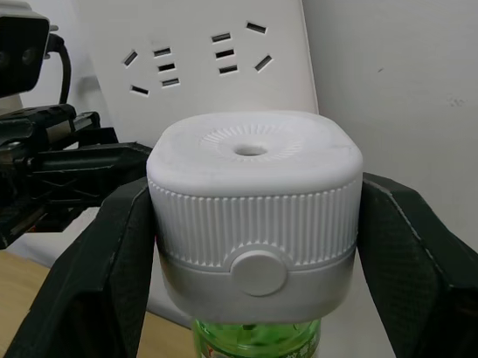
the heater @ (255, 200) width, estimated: 2.0 inches.
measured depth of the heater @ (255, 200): 3.0 inches.
